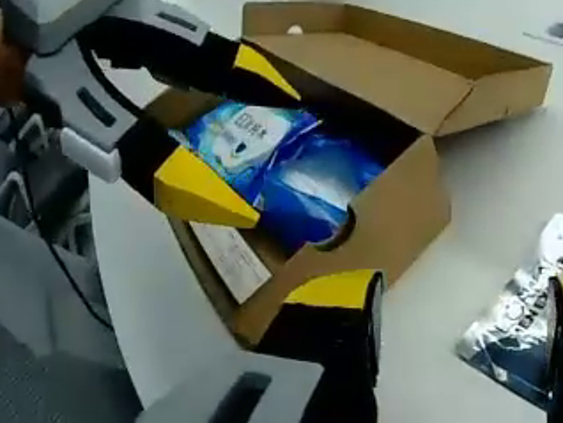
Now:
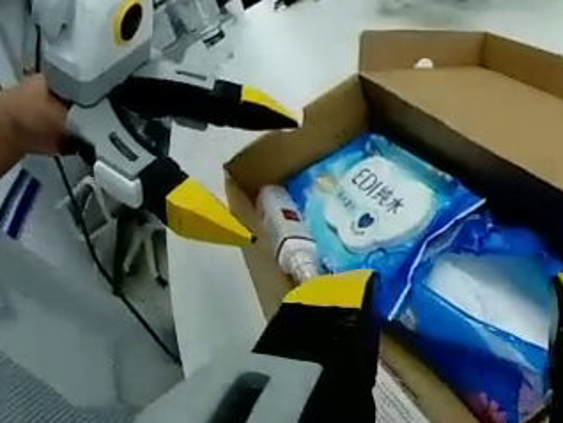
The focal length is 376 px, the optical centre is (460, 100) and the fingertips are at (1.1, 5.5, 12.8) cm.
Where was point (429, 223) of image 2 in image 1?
[281, 139]
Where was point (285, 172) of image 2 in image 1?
[184, 120]
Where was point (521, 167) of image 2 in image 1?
[354, 95]
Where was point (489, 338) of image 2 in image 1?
[308, 204]
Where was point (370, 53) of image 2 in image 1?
[251, 21]
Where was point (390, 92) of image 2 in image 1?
[265, 50]
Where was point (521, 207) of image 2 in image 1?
[349, 124]
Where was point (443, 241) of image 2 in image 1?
[292, 152]
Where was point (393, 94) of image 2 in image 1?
[268, 51]
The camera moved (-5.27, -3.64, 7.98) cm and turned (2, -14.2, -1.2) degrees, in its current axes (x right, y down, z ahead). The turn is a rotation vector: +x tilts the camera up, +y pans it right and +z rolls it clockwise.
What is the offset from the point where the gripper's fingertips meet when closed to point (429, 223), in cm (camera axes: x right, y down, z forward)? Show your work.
Same point in image 1: (281, 139)
Lens distortion: large, but it has little effect on this depth
Corrected for the turn = (281, 139) rotated by (-2, 14.2, 1.2) degrees = (384, 146)
Disparity in y = 146 − 223 = -77 px
Pixels from centre = 146 − 100 = 46 px
Depth = (focal length × move down − pixels from centre × move ahead) ÷ disparity = (376 × (-3.64) − 46 × 7.98) ÷ (-77) = (-1368.64 − 367.08) ÷ (-77) = -1735.72 ÷ (-77) = 22.5 cm
Right of the camera ≈ -2.0 cm
Down from the camera ≈ 7.7 cm
Offset = (right, down, depth) − fingertips = (-2.0, 7.7, 22.5) − (1.1, 5.5, 12.8) = (-3.1, 2.2, 9.7) cm
Would closing now pinch that exact spot? no
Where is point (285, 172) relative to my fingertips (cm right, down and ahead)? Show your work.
Same point in image 1: (184, 120)
Lens distortion: too large to triangulate
Depth ≈ 30.8 cm
Right of the camera ≈ -15.8 cm
Down from the camera ≈ 6.5 cm
Offset = (right, down, depth) − fingertips = (-15.8, 6.5, 30.8) − (1.1, 5.5, 12.8) = (-16.9, 1.0, 18.0) cm
Would closing now pinch that exact spot? no
